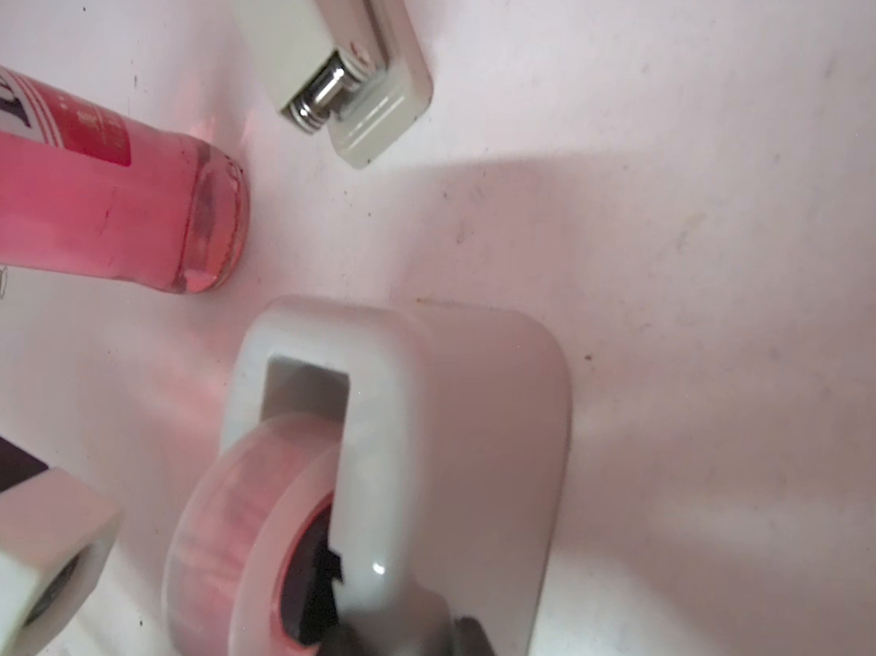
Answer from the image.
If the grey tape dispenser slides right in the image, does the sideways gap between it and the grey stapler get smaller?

no

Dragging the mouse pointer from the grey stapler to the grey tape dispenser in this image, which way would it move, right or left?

right

